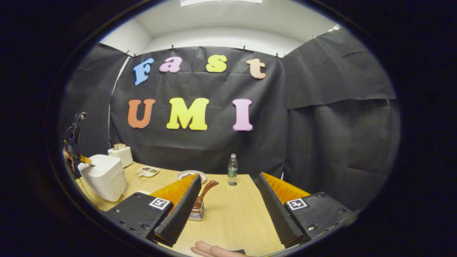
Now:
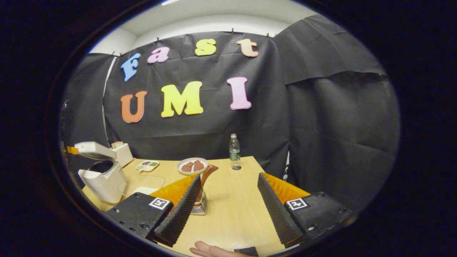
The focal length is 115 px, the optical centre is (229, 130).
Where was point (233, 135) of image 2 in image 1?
[233, 155]
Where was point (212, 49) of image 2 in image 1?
[223, 66]
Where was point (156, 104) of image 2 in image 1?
[162, 114]
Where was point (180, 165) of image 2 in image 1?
[180, 175]
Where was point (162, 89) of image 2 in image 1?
[171, 101]
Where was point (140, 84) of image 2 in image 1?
[150, 91]
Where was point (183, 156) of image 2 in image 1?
[183, 167]
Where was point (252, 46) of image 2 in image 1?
[261, 67]
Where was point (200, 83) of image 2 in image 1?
[207, 101]
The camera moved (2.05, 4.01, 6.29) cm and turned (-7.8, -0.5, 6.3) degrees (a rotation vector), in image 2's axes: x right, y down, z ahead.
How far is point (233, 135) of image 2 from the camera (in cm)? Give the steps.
Match in image 1: (233, 155)
Lens distortion: small
Without the rotation = (233, 155) rotated by (7.8, 0.5, -6.3) degrees = (236, 138)
Shift in x = 236 - 233 = 3 px, too small to triangulate
Depth: about 64.8 cm
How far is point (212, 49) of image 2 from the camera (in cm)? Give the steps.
Match in image 1: (223, 66)
Lens distortion: too large to triangulate
Depth: about 81.3 cm
